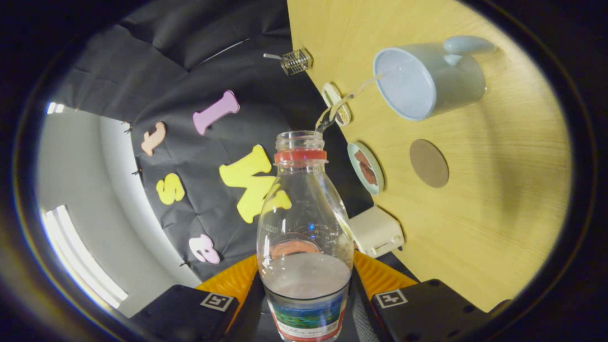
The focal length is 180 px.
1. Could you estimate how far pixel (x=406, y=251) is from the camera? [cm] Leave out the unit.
55.8
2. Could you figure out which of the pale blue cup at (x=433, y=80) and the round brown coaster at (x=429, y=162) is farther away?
round brown coaster
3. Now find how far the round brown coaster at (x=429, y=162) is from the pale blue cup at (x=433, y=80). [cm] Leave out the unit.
24.1
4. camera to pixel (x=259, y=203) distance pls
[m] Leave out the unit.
0.874
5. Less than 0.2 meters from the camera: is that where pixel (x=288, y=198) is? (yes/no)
yes
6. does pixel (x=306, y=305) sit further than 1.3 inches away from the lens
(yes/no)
yes
